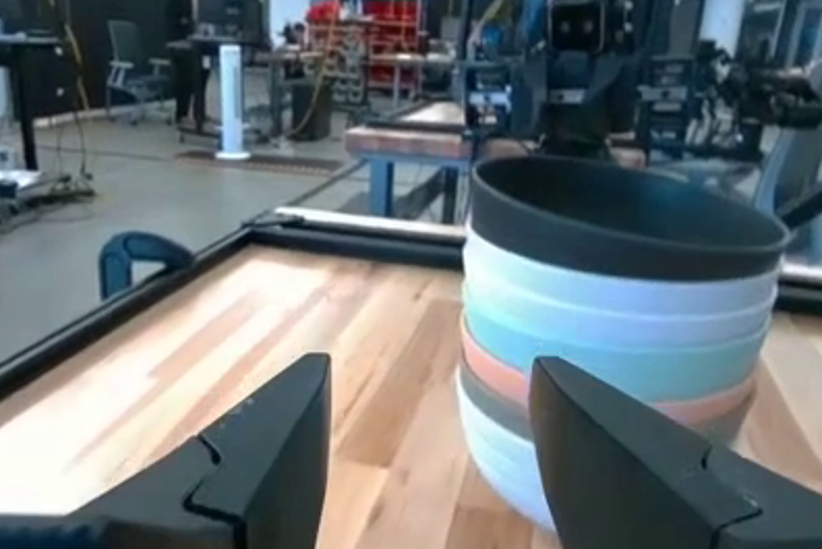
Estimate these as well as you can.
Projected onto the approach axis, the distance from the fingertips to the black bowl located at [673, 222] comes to 26.3 centimetres.
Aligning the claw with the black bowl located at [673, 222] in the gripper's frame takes 15.2 centimetres right and 4.5 centimetres down.
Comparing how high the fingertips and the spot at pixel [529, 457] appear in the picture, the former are higher.
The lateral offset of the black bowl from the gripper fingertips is 15.2 centimetres right.
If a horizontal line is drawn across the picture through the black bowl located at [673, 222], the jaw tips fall below it.
